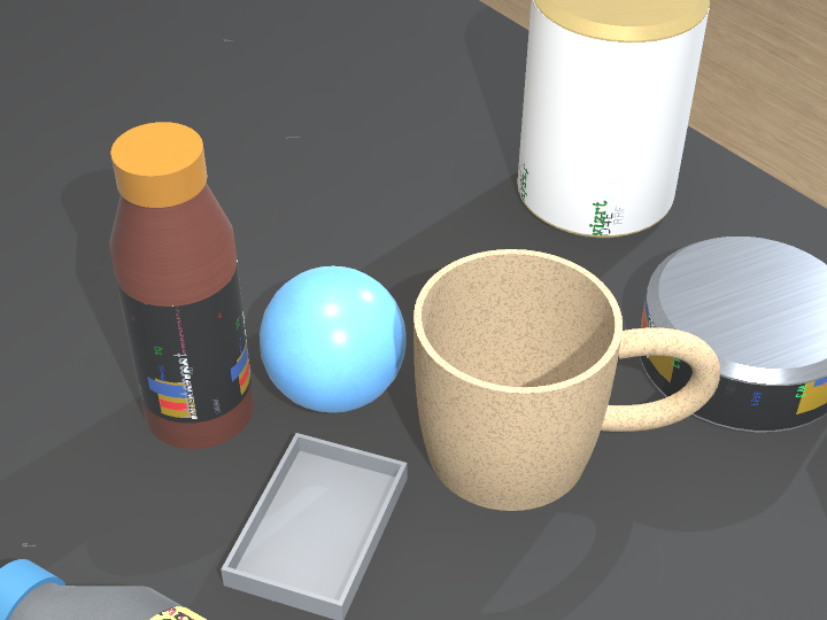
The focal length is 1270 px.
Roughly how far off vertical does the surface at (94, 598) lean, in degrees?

59

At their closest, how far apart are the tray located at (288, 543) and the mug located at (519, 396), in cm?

1

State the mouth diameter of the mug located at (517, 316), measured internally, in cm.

7

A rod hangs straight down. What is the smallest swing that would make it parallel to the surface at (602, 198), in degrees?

0

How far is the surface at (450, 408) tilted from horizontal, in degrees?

89

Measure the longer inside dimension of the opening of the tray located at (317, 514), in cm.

6

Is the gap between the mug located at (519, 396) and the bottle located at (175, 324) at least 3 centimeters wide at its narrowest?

Yes

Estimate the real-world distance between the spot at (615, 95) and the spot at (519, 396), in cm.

17

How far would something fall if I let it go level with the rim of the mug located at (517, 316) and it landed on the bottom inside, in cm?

7

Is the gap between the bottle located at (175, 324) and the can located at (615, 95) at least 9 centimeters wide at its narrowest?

Yes

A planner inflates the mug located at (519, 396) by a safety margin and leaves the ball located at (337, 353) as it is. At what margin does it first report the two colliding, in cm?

1

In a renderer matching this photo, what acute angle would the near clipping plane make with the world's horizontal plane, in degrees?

47

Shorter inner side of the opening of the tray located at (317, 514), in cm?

4

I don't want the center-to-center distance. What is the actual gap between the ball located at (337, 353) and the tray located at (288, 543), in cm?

1

